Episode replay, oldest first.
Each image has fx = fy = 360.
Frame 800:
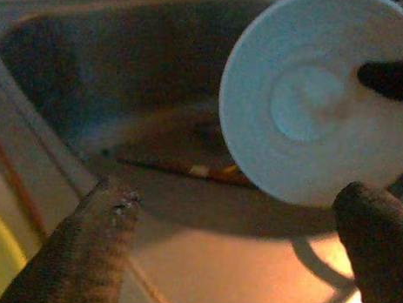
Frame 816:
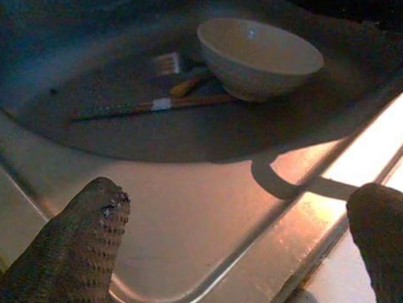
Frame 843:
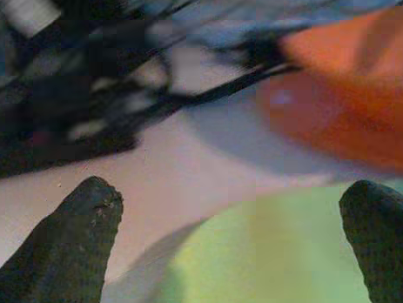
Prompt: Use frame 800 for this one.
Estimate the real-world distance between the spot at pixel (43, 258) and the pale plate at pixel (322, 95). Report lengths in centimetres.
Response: It comes to 26.3 centimetres.

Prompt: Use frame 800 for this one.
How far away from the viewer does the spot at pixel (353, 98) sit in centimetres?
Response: Depth: 27.7 centimetres.

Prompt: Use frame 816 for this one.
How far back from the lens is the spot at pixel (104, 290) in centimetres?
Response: That's 8.1 centimetres.

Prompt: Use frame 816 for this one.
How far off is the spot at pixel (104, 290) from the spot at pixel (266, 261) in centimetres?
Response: Just about 5.7 centimetres.

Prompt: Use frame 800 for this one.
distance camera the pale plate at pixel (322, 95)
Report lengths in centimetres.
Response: 28.6 centimetres, roughly.

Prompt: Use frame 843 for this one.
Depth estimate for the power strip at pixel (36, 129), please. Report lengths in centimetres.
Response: The power strip at pixel (36, 129) sits about 26.4 centimetres away.

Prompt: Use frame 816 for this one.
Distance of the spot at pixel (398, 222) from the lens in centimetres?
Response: That's 7.8 centimetres.

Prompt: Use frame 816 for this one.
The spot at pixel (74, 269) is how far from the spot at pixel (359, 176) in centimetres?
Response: About 12.2 centimetres apart.

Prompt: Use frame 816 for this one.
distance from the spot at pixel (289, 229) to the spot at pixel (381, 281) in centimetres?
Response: Straight line: 4.5 centimetres.

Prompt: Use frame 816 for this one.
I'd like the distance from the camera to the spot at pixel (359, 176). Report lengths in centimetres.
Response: About 14.7 centimetres.

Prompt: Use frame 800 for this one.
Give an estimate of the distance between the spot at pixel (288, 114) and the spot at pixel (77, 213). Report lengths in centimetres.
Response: Around 24.3 centimetres, point to point.

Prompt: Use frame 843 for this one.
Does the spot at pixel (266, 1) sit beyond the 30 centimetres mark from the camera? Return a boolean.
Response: True

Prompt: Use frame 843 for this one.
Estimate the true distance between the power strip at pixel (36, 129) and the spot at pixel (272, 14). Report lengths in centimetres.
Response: Around 31.3 centimetres.

